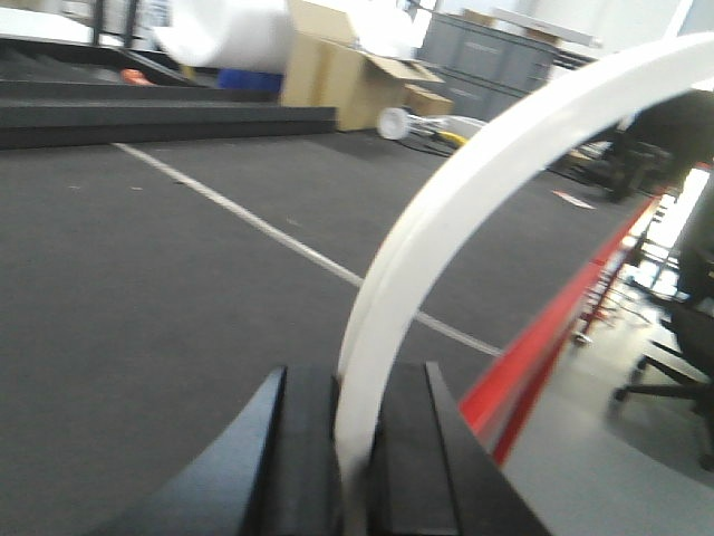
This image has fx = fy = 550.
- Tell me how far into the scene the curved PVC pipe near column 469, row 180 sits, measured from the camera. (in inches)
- about 3.5 in
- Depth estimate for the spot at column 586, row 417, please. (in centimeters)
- about 282.4 cm
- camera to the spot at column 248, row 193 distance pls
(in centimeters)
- about 100.0 cm
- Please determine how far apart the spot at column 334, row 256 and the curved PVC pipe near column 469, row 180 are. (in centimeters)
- about 79.5 cm
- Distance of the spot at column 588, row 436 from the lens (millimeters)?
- about 2684 mm
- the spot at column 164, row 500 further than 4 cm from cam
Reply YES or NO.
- YES
